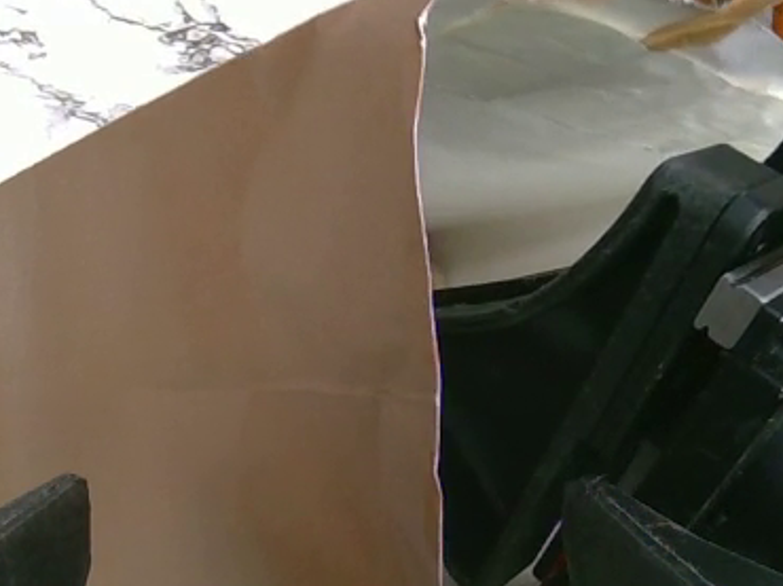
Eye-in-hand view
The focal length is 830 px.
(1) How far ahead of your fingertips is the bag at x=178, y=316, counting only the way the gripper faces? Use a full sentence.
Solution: The gripper's remaining advance to be level with the bag at x=178, y=316 is 3.6cm.
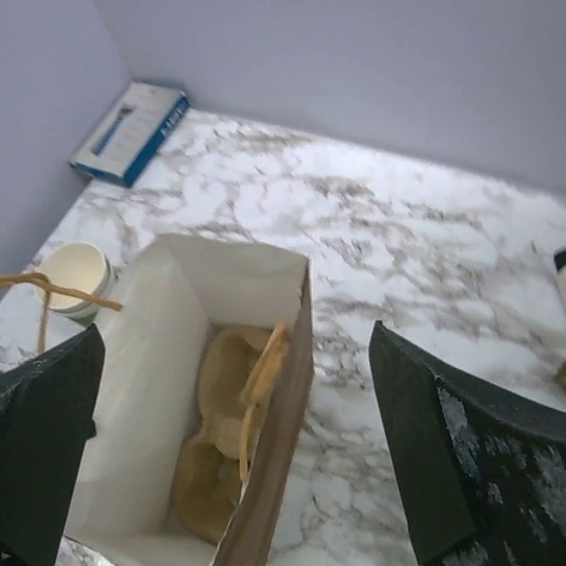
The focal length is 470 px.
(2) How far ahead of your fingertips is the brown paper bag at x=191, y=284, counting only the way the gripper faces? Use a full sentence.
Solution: The gripper's remaining advance to be level with the brown paper bag at x=191, y=284 is 18.2cm.
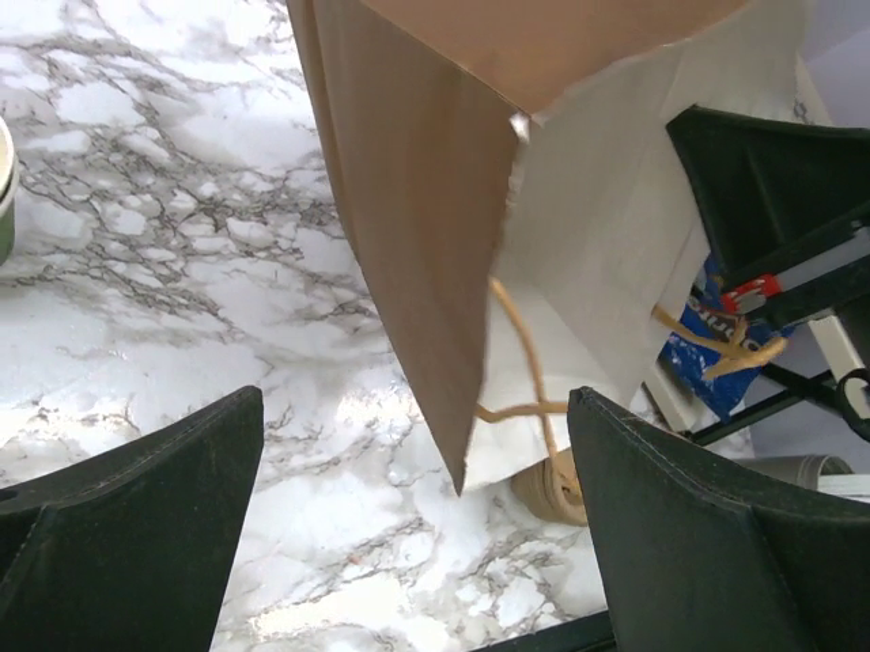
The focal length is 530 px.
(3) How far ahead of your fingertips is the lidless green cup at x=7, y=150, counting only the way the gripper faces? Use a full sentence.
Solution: The gripper's remaining advance to be level with the lidless green cup at x=7, y=150 is 16.2cm.
